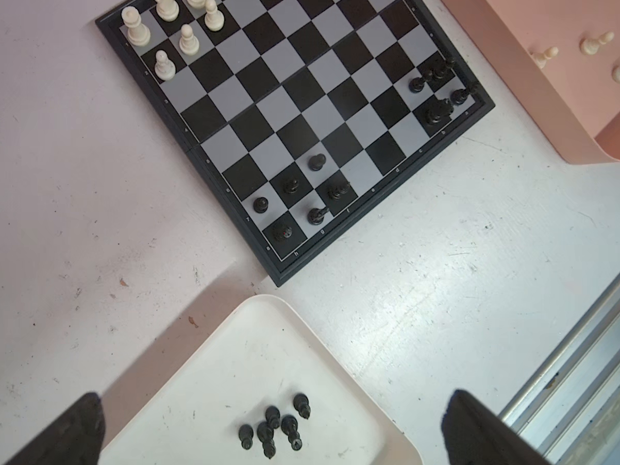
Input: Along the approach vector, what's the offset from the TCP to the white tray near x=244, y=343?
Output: 15.2 centimeters
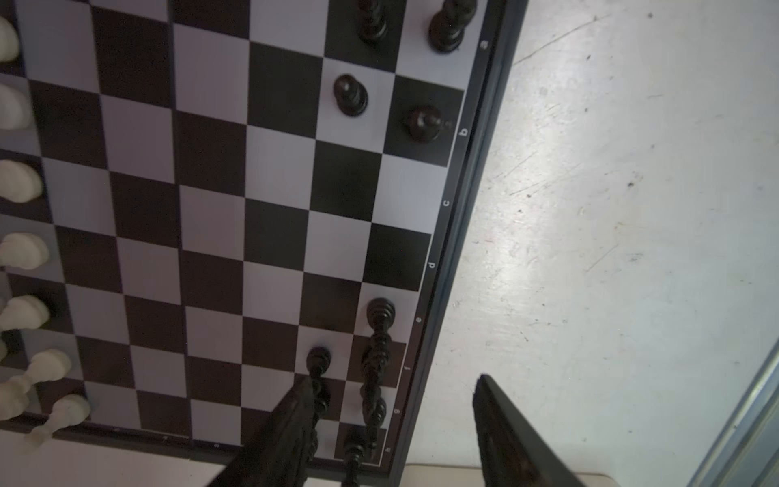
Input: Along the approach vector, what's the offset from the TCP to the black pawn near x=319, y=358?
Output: 3.4 centimeters
